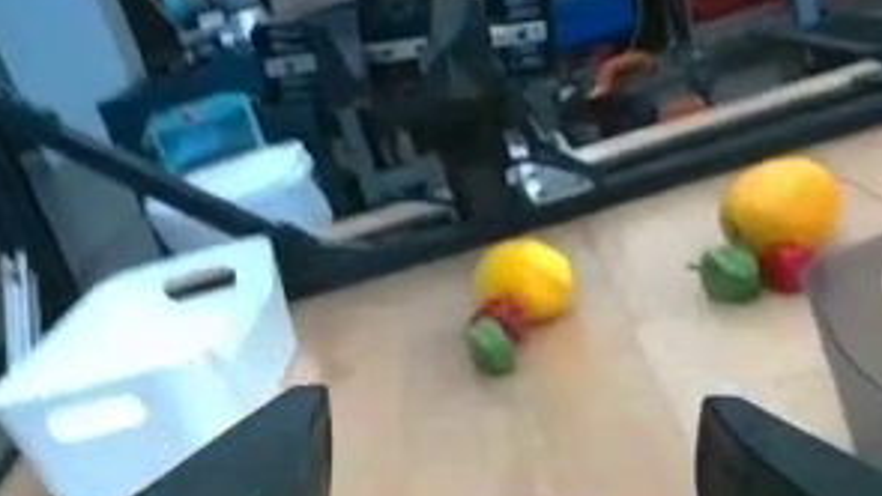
Prompt: Pushing the orange fruit at (781, 195) rightward: does that bring it nearer the image centre?
1. yes
2. no
Response: 2

Prompt: Were the orange fruit at (781, 195) exchanged with an item placed at the very middle of the picture, in which direction, left or right, would the orange fruit at (781, 195) be carried?
1. left
2. right
Response: 1

